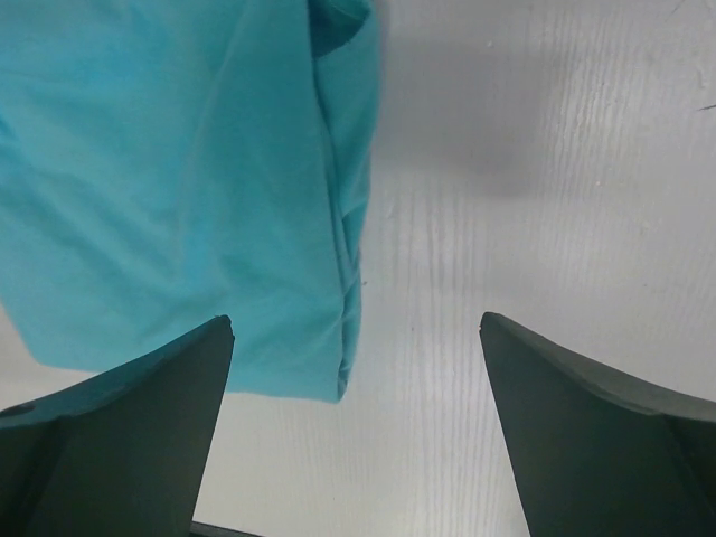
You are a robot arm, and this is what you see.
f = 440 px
Input: Estimate depth: the point at [50, 65]. In cm, please.
Output: 19.5
Input: So how far away from us is the point at [135, 82] in this picture, in cm?
Output: 19.3
Input: i need the depth for the point at [298, 97]
In cm, please.
Output: 17.9
Input: depth from camera for the point at [126, 517]
In cm, please.
Output: 8.3
Input: What depth would a depth sensor at the camera report for the point at [74, 257], in cm?
Output: 25.2
Input: Distance from the point at [147, 269] to the point at [298, 97], in cm?
Output: 13.8
Input: For this image, determine the depth of the point at [147, 269]. In cm, please.
Output: 24.9
Input: In the actual world, the point at [126, 517] is how far from the point at [74, 257], in cm?
Output: 21.6
